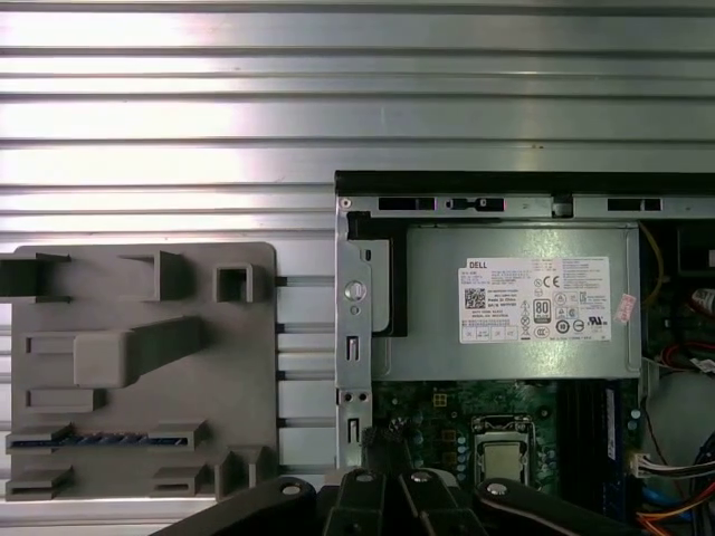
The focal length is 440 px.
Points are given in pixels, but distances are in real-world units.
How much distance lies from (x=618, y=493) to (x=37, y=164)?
541mm

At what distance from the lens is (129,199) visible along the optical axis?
374 millimetres

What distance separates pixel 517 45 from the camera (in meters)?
0.386

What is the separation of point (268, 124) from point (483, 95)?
0.617 ft

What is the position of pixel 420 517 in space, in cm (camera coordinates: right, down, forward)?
(1.4, 5.4, 9.7)

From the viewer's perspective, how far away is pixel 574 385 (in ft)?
1.164

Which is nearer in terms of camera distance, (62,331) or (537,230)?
(537,230)

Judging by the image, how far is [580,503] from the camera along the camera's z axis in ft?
1.164

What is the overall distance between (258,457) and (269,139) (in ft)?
0.857

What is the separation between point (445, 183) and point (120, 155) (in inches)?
11.87

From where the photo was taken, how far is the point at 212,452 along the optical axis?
0.363 m

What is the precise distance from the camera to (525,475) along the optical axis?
0.353 m

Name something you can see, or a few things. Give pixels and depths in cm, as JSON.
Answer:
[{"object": "grey holder", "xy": [223, 367], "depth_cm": 36.6}]

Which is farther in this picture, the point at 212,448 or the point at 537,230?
the point at 212,448

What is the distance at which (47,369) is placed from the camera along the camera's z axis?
14.23 inches

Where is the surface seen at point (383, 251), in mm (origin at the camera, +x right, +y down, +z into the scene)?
(12, -10, 207)

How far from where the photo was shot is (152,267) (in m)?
0.366

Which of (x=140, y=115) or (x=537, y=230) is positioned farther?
(x=140, y=115)
